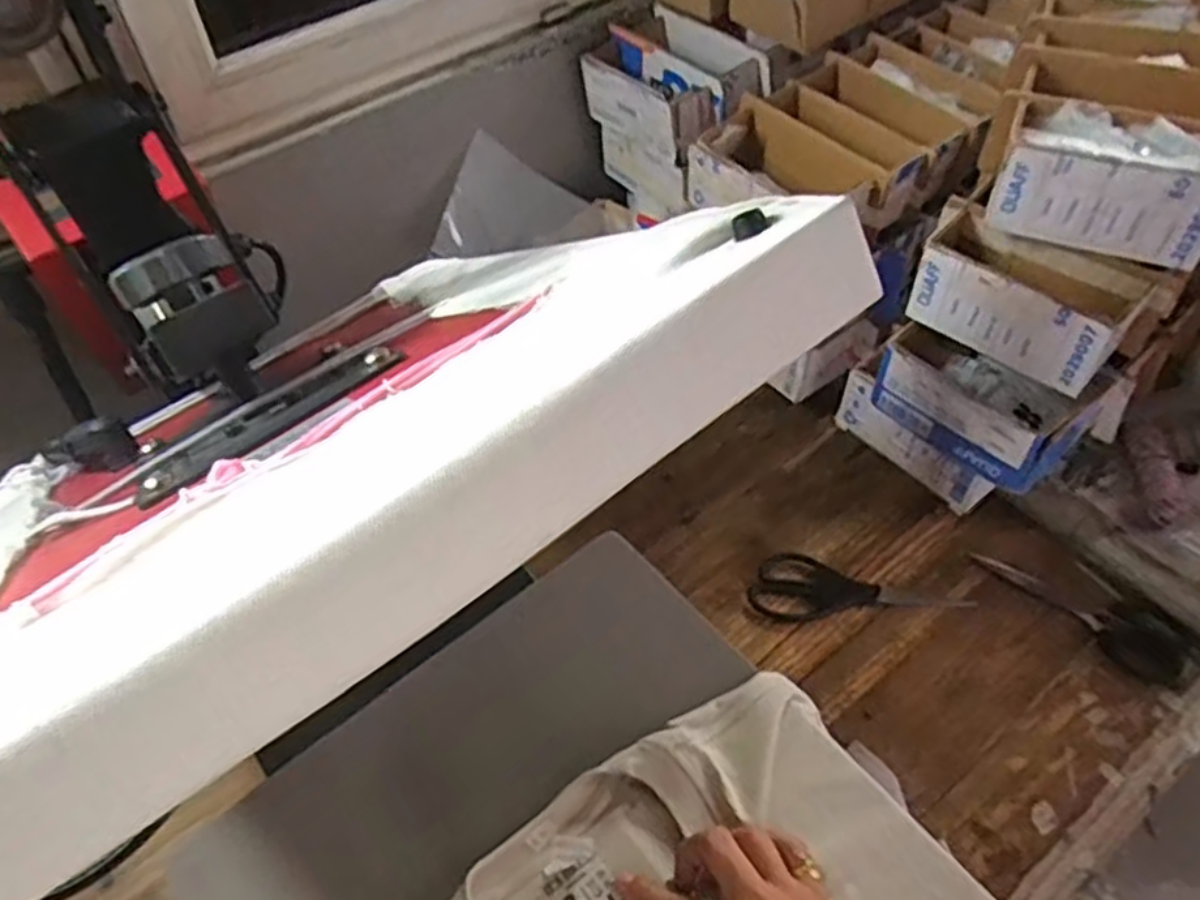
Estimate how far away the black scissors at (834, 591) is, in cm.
79.0
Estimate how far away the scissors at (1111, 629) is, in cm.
77.1
